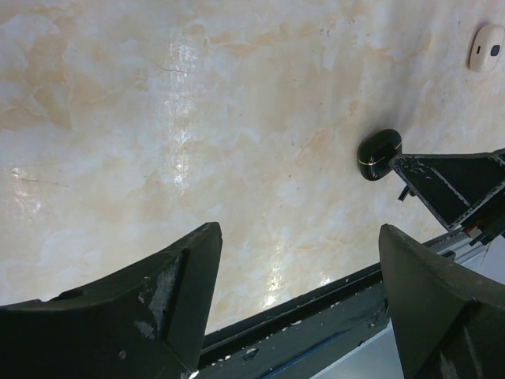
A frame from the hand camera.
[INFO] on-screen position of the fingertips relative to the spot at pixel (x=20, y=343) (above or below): above
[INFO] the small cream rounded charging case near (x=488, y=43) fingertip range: 37.2 cm
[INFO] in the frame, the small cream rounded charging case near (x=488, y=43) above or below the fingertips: above
